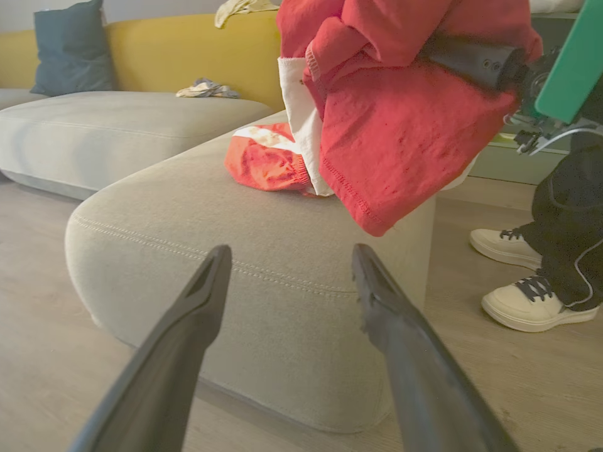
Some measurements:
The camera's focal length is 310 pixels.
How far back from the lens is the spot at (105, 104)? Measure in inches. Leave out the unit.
43.0

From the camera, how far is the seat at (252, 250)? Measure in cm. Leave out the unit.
37.2

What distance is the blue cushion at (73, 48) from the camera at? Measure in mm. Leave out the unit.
1373

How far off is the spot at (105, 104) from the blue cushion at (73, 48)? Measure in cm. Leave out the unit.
59.5

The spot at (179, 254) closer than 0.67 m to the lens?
Yep

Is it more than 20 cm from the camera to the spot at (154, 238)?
Yep

